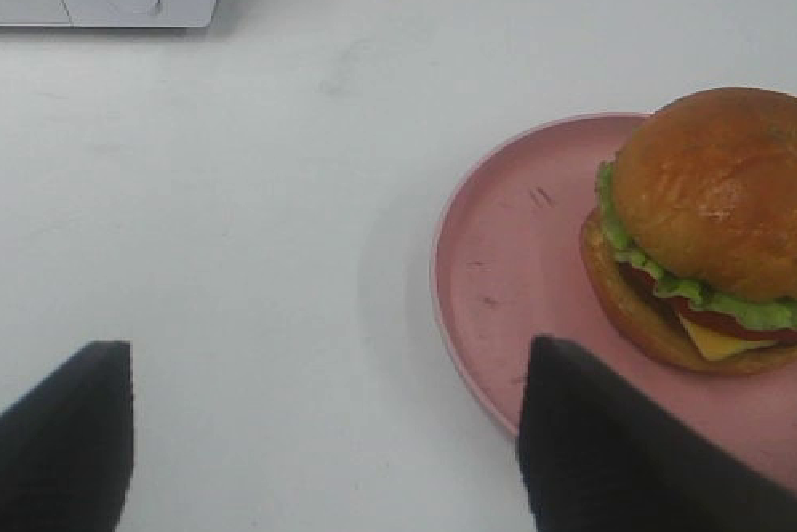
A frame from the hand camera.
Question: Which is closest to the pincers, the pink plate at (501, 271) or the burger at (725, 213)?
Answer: The burger

